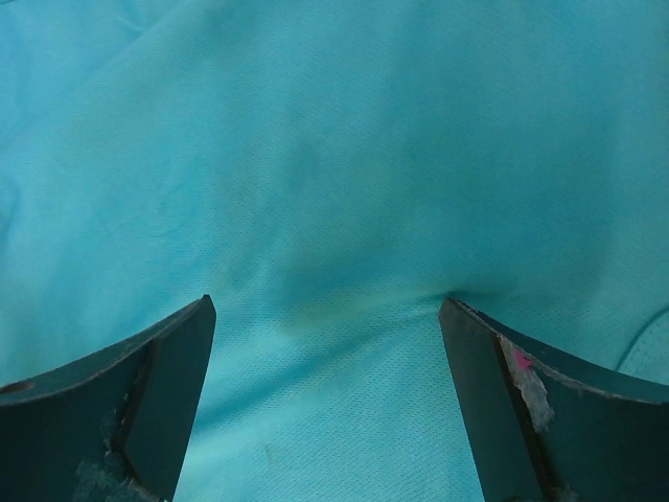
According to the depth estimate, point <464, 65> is 5 inches from the camera.
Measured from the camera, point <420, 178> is 6 inches away.
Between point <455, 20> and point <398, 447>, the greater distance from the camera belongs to point <398, 447>.
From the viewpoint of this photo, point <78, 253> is 8 inches away.
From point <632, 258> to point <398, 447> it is 4 inches.
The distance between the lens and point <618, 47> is 5 inches.
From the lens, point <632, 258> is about 5 inches away.
